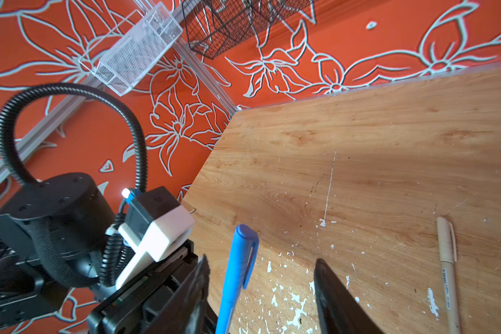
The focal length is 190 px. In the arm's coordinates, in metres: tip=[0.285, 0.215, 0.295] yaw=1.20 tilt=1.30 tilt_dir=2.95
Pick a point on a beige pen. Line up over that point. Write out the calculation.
Beige pen: pixel (445, 228)
Going straight down, the gripper lands at: (371, 324)
Error right in the picture ≈ 0.136 m
Error up in the picture ≈ 0.089 m
Picture right, in the arm's axes = (cos(yaw), sin(yaw)) = (cos(1.20), sin(1.20)) = (0.362, 0.932)
Picture up, in the arm's axes = (-sin(yaw), cos(yaw)) = (-0.932, 0.362)
Move = error right · picture right + error up · picture up = 0.136 · (0.362, 0.932) + 0.089 · (-0.932, 0.362) = (-0.034, 0.159) m
Target = tip + move = (0.285, 0.215) + (-0.034, 0.159) = (0.251, 0.374) m
Length of the move = √((-0.034)² + 0.159²) = 0.163 m
Already lined up (within 0.02 m)? 0.163 ≥ 0.02, so no
